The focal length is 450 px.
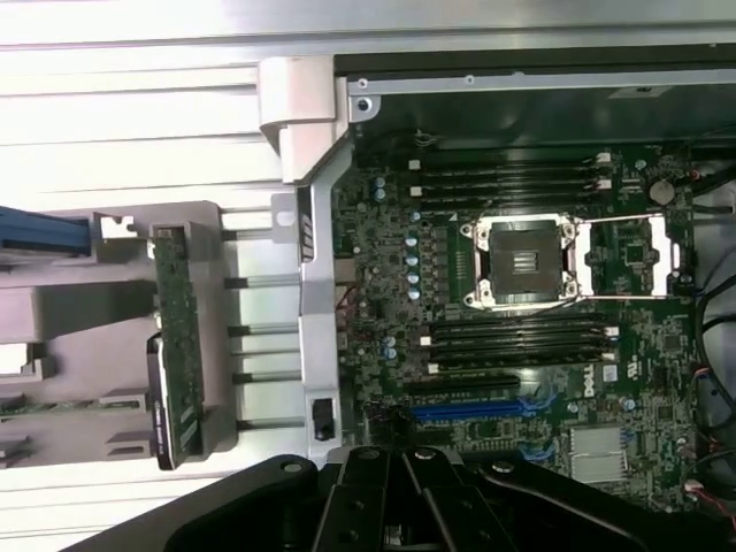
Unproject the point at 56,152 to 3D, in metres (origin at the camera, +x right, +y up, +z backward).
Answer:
(-0.256, 0.107, -0.370)

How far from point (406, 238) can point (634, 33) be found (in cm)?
25.9

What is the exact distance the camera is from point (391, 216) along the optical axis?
35.8 cm

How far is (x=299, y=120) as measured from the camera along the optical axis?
0.207 meters

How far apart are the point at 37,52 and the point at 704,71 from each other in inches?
18.34

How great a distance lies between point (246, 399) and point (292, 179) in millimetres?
233

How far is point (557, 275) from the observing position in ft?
1.182

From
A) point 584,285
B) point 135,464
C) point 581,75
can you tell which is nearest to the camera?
point 581,75

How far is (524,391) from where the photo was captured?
36.4cm

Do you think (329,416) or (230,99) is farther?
(230,99)

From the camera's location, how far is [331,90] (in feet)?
0.675

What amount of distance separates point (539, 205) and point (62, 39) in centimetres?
41.1

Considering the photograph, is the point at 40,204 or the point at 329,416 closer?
the point at 329,416

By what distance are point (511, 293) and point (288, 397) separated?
20.2cm

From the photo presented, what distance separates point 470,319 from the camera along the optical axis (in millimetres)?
360

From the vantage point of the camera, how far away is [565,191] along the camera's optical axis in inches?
14.10

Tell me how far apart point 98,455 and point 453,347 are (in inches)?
11.93

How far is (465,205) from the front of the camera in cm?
35.8

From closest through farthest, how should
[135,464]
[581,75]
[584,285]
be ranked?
[581,75] → [584,285] → [135,464]

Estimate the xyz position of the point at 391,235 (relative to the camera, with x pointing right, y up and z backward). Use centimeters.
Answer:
(1.9, 3.6, -35.8)

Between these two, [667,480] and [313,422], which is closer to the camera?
[313,422]

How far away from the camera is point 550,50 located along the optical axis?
20.8 cm

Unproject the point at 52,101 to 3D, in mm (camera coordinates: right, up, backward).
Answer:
(-259, 148, -369)
